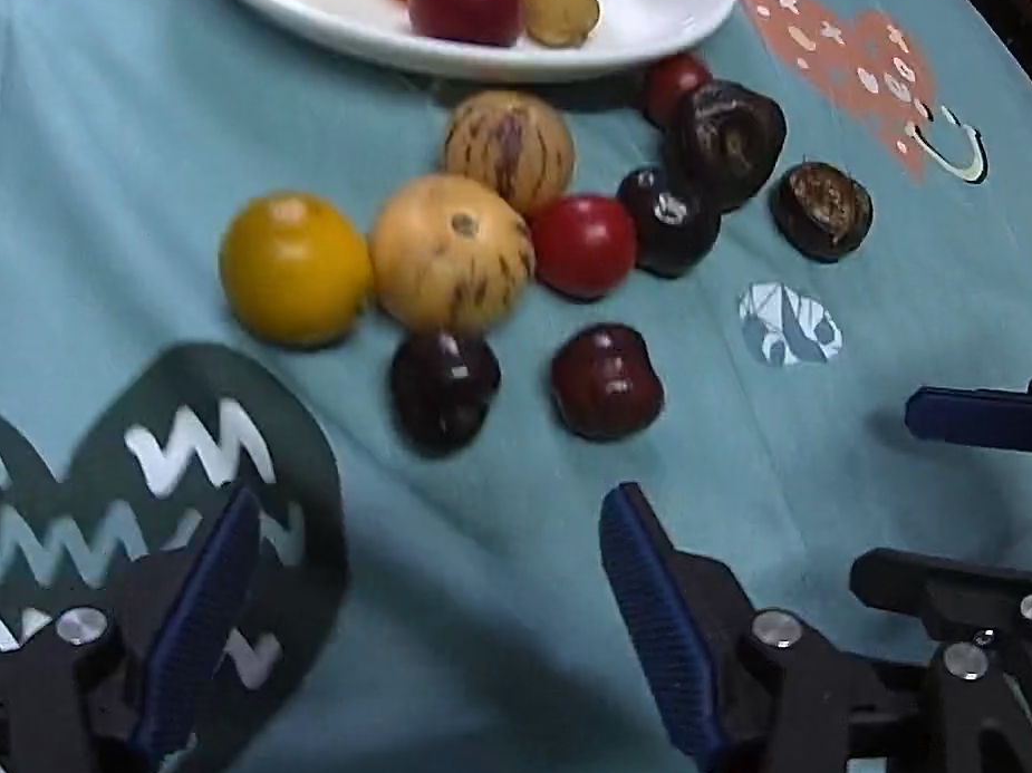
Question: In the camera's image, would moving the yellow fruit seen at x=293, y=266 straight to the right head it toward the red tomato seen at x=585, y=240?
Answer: Yes

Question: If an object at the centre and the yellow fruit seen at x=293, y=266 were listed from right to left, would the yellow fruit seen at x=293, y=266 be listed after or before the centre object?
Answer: After

